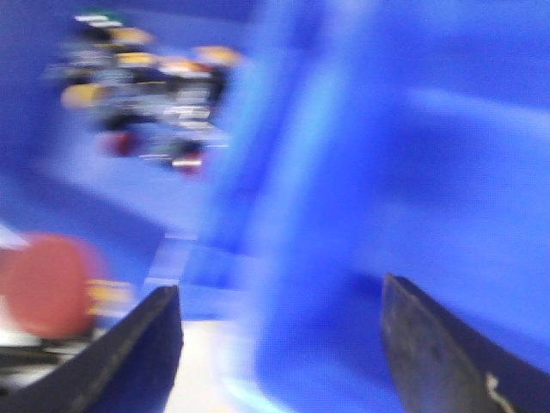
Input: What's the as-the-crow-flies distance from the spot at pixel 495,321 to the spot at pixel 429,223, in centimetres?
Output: Roughly 8 cm.
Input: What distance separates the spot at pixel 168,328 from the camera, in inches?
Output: That's 4 in.
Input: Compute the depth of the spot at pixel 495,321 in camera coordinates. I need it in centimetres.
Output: About 31 cm.
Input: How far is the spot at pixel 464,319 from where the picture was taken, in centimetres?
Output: I'd estimate 31 cm.
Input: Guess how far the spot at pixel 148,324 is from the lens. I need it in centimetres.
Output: The spot at pixel 148,324 sits about 9 cm away.
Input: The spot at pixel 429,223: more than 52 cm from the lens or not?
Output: Nope
